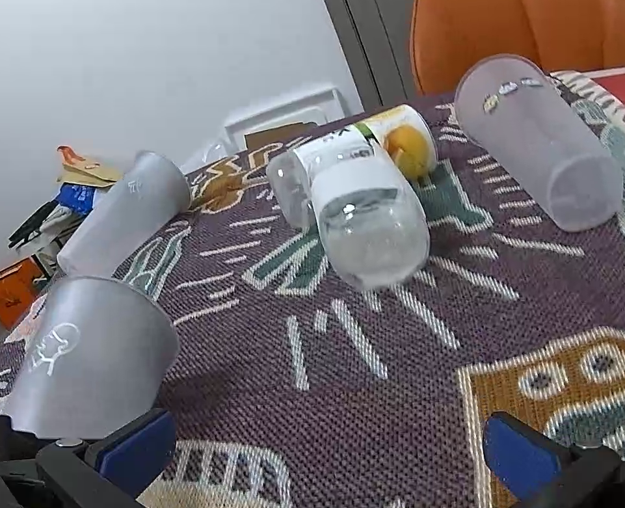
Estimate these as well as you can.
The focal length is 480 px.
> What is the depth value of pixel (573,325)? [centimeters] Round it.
About 21 centimeters.
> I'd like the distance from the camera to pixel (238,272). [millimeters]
374 millimeters from the camera.
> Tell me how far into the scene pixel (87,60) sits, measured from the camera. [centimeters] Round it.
174 centimeters or so.
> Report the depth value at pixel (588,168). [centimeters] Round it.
Estimated at 24 centimeters.
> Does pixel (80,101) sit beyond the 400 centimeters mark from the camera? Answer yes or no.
No.
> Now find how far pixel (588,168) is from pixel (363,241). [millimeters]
My estimate is 140 millimeters.
